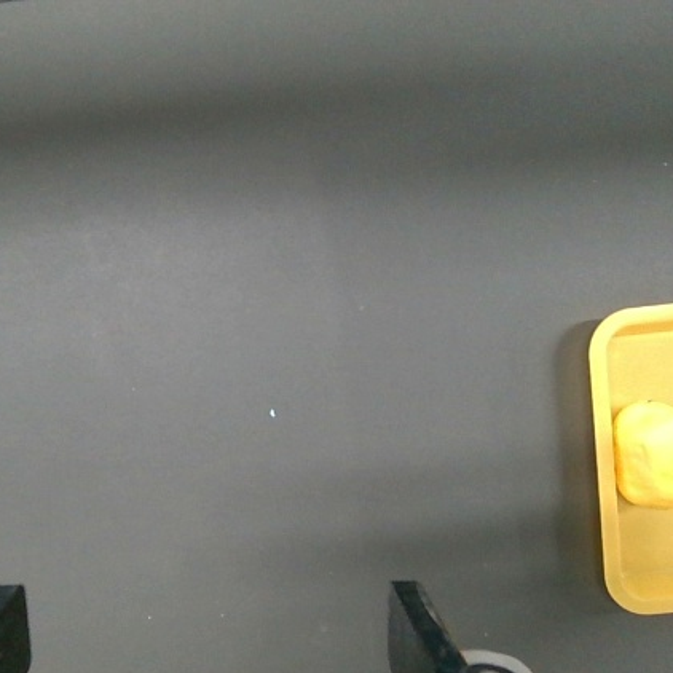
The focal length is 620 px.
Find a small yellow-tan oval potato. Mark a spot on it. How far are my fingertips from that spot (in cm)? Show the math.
Where the fingertips would meet: pixel (210, 623), depth ~ 16.4 cm
Small yellow-tan oval potato: pixel (656, 453), depth ~ 49.3 cm
Ahead = object depth - fingertip depth = 49.3 - 16.4 = 32.9 cm
Right of the fingertips ~ 33.8 cm
Down from the fingertips ~ -1.1 cm
Total distance = sqrt(ahead**2 + right**2 + down**2) = sqrt(32.9**2 + 33.8**2 + (-1.1)**2) = 47.2 cm
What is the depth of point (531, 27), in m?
0.525
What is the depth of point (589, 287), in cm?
53.8
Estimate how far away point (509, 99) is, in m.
0.530
